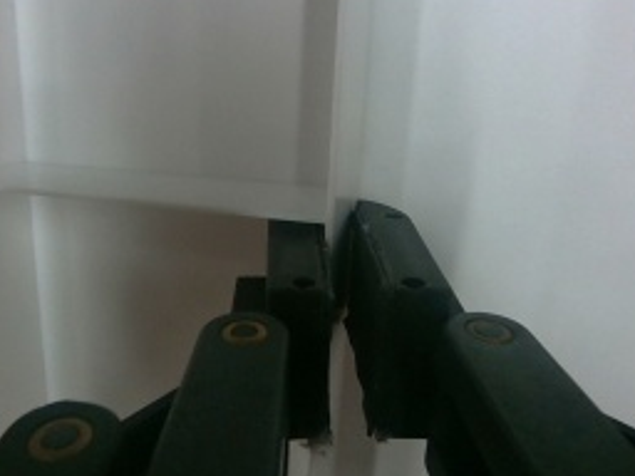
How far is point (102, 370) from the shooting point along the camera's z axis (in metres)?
0.137

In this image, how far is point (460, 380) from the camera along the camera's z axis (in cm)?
6.7

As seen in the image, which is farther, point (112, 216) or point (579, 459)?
point (112, 216)

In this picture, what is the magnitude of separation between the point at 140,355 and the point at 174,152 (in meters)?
0.054

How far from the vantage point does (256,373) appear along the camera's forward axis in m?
0.063

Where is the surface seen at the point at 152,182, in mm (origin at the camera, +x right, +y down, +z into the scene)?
(-35, -12, 111)

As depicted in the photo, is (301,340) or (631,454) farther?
(301,340)

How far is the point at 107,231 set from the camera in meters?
0.123

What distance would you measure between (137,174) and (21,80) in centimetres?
3.4

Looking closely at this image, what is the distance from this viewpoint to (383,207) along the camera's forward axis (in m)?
0.100

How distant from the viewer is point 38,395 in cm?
13.7

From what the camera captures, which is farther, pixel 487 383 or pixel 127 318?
pixel 127 318

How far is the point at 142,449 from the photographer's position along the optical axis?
0.063 meters

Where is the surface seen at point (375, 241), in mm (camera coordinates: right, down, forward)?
(9, 1, 88)

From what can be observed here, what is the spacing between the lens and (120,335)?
0.436ft

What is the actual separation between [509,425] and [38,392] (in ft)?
0.410

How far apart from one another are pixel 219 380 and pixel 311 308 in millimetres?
20
